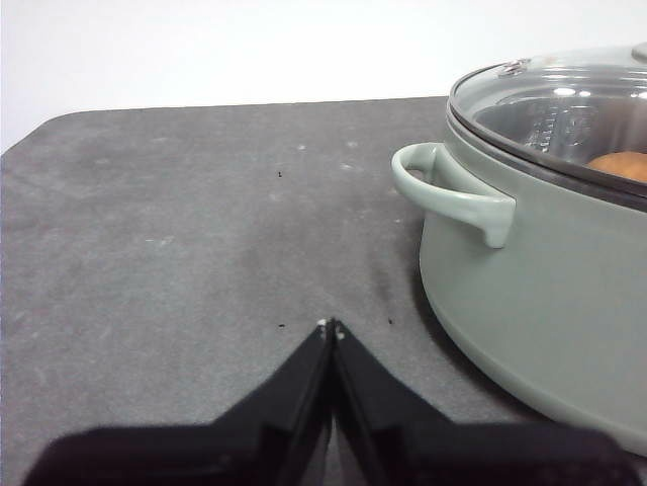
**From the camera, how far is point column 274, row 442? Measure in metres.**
About 0.062 m

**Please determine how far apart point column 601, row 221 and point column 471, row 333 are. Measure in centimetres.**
About 9.6 cm

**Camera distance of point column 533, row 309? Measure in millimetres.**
About 203 mm

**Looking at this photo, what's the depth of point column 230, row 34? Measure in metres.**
About 0.690 m

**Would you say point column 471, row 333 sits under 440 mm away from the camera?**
Yes

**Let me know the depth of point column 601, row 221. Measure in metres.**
About 0.168 m

